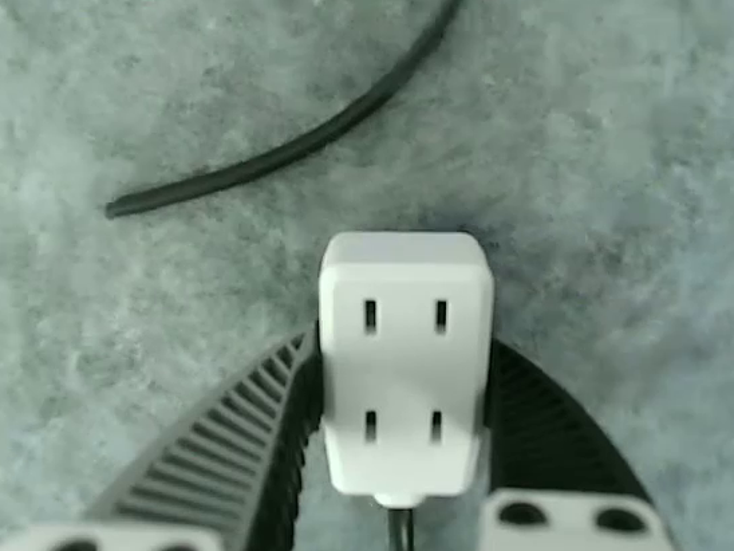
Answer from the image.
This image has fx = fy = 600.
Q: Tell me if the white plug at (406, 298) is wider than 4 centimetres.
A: No
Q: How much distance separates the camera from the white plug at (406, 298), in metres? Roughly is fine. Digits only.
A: 0.10
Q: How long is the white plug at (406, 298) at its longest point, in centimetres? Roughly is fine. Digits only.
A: 5
